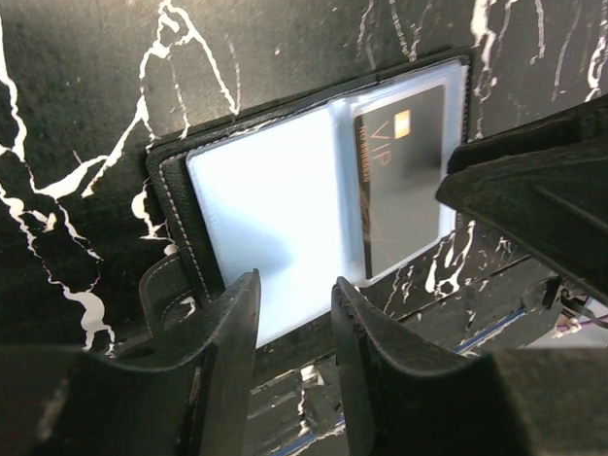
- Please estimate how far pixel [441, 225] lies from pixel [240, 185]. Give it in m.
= 0.123
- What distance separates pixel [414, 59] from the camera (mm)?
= 172
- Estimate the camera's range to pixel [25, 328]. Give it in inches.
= 5.0
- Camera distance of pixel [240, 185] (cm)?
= 14.1
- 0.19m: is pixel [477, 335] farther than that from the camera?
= Yes
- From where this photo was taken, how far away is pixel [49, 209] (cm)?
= 11.6
